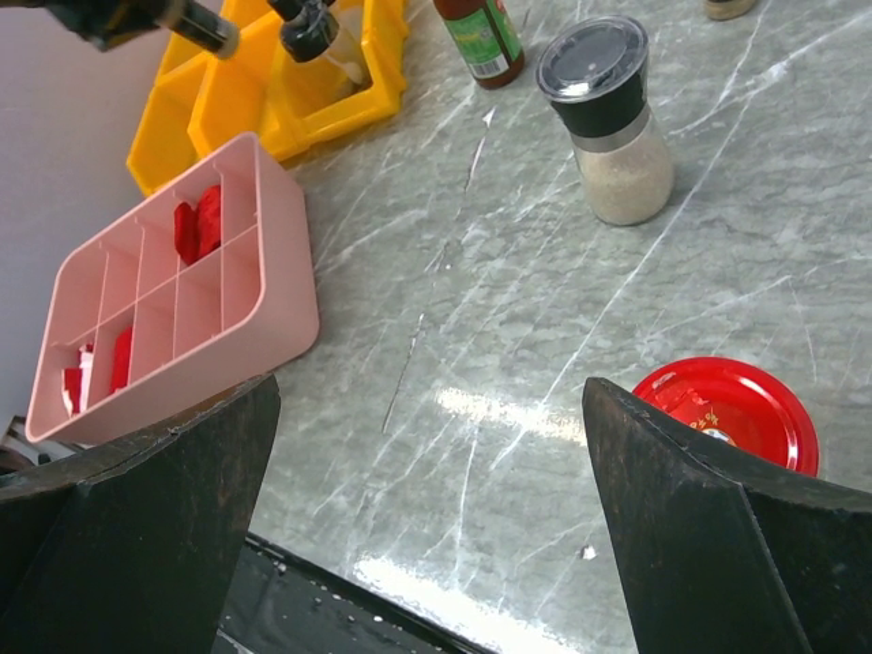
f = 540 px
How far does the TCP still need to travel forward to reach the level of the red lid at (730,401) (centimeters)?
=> Approximately 2.1 cm.
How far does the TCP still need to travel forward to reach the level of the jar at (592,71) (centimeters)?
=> Approximately 21.1 cm.
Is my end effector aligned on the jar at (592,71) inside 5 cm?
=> No.
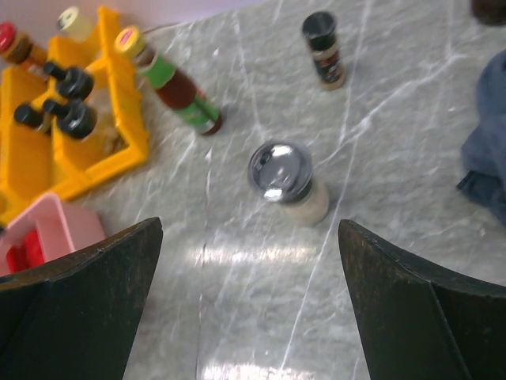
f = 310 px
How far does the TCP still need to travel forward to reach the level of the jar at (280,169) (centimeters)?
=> Approximately 11.8 cm.
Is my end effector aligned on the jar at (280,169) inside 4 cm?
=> No.
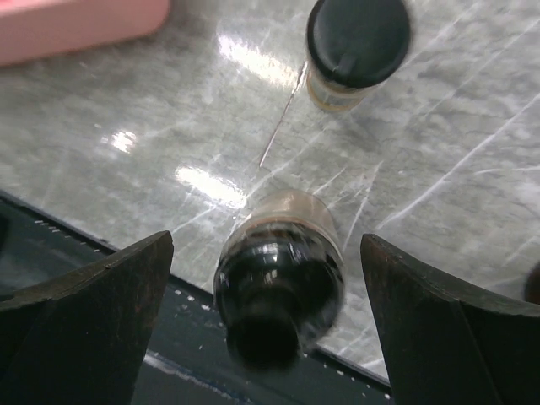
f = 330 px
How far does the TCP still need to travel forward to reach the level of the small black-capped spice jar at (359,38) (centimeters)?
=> Approximately 4.5 cm.
